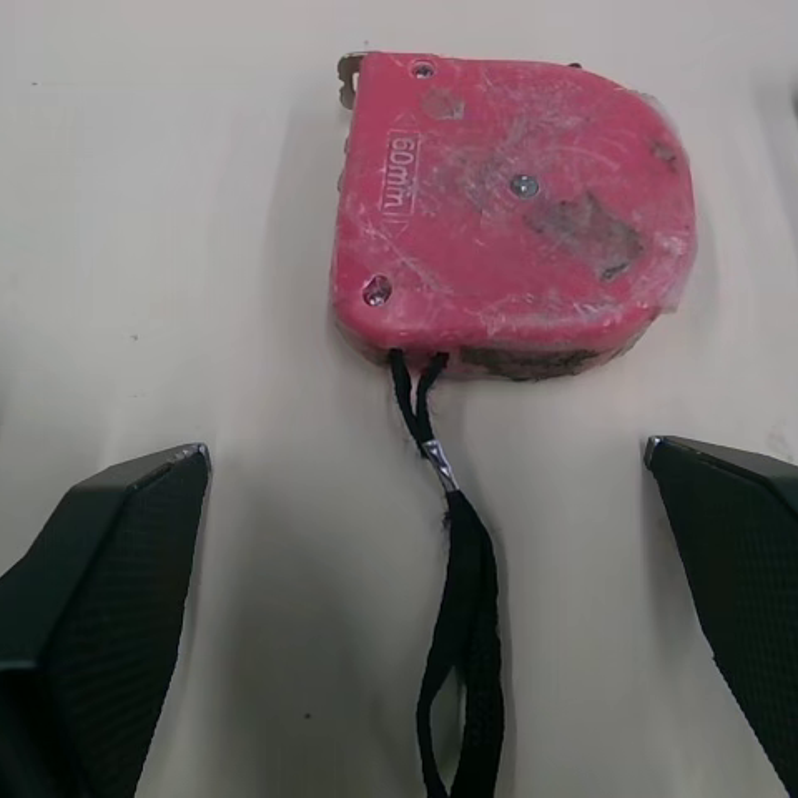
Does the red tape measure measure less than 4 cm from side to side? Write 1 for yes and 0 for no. 0
